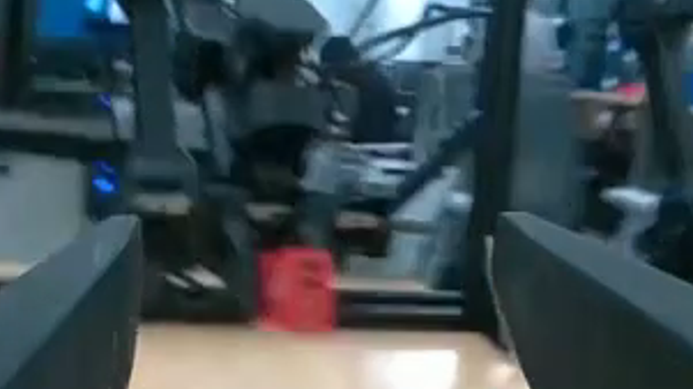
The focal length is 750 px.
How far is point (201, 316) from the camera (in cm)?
76.5
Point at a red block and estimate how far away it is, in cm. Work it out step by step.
Location: (298, 277)
Edges: (298, 249), (298, 330)
Apparent size = 330 - 249 = 81 px
Actual size ≈ 4.4 cm
Depth = focal length * actual size / apparent size = 750 * 4.4 / 81 = 40.7 cm
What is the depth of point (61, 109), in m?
1.253
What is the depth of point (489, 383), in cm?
66.9
